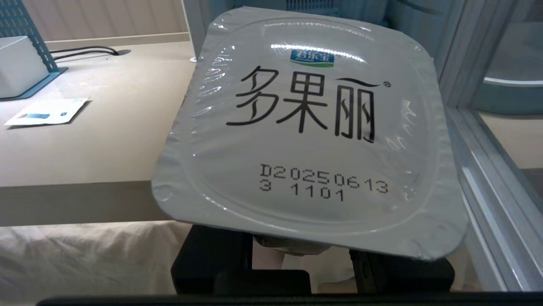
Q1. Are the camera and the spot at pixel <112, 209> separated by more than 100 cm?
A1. No

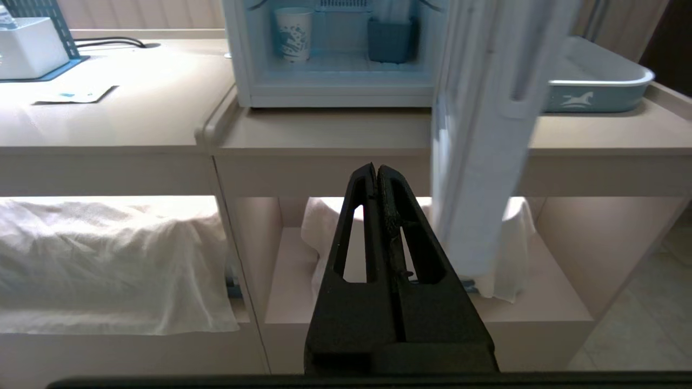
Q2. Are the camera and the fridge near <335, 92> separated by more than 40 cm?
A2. Yes

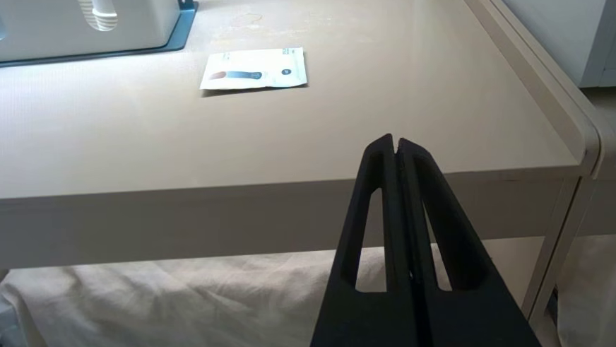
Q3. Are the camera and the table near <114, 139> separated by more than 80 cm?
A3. No

